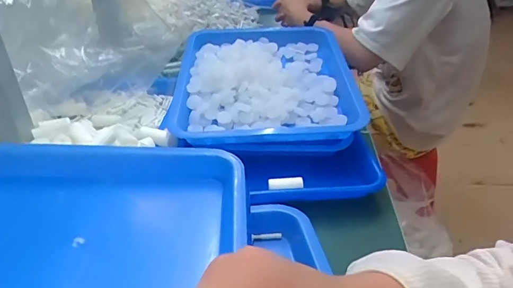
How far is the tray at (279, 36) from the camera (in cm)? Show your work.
Edge pixels: (163, 120), (369, 116)
Real size ~ 32.2 cm
Size in the image = sqrt((369 - 163)**2 + (120 - 116)**2) = 206 px
Focal length ~ 400 px
Distance from the camera = focal length * real size / size in the image = 400 * 32.2 / 206 = 62.5 cm
